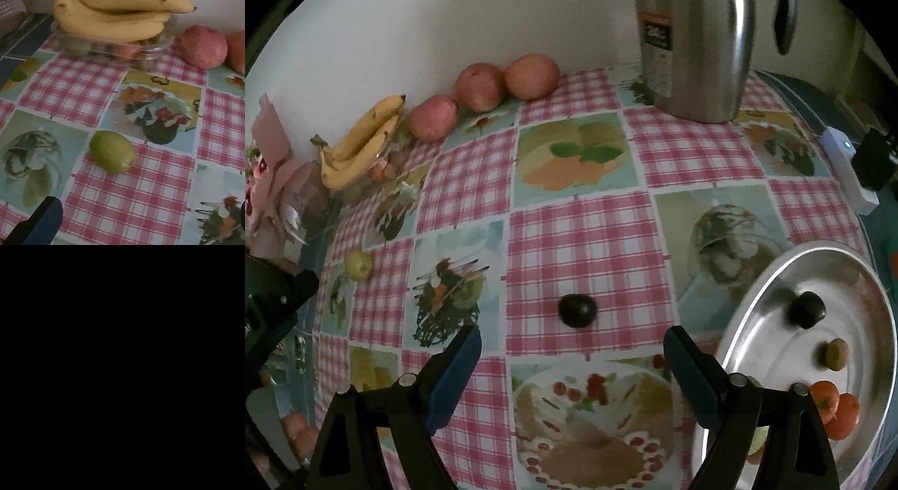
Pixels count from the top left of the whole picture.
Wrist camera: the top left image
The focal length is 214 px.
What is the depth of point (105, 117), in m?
0.257
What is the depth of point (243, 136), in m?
0.272
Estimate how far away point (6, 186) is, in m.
0.195
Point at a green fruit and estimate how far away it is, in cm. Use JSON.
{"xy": [112, 151], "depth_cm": 20.1}
